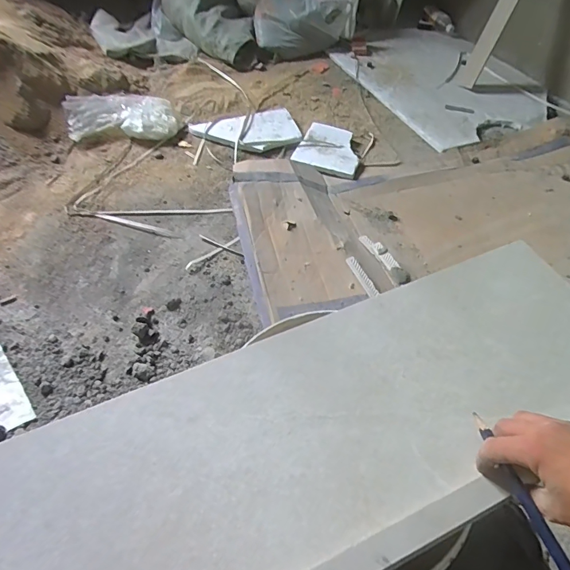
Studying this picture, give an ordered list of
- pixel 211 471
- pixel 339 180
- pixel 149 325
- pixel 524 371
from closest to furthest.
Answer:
pixel 211 471
pixel 524 371
pixel 149 325
pixel 339 180

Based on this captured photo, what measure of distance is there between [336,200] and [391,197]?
16.4 centimetres

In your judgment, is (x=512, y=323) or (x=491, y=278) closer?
(x=512, y=323)

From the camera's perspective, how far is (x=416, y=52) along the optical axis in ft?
5.438

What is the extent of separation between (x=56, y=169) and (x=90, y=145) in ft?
0.428

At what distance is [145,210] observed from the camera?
3.749ft

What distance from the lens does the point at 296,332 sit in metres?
0.509

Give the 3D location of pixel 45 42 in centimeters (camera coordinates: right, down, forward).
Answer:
(-72.9, -73.8, 125.3)

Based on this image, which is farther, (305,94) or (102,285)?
(305,94)

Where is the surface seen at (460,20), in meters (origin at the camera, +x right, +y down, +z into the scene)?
(0.719, -1.087, 1.689)

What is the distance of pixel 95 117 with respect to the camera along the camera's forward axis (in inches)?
48.08

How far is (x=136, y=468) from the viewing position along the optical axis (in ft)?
1.373

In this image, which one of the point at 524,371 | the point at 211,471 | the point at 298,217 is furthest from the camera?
the point at 298,217

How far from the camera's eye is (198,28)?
60.72 inches

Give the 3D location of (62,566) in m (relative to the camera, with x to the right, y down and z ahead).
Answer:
(-0.197, 0.249, 0.364)

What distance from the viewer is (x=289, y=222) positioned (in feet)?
3.344

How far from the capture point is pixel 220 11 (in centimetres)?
156.4

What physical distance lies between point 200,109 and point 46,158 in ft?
1.638

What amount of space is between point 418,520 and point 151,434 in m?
0.279

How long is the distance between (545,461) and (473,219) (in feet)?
3.073

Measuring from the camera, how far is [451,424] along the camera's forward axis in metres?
0.440

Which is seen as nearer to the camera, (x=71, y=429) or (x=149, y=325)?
(x=71, y=429)

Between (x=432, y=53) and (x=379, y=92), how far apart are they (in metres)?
0.387
